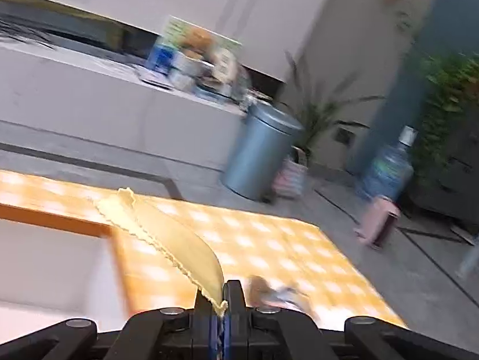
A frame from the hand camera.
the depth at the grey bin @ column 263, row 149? 200.6 centimetres from the camera.
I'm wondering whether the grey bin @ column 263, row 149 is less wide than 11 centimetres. No
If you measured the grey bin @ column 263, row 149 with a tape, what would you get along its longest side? 44.4 centimetres or so.
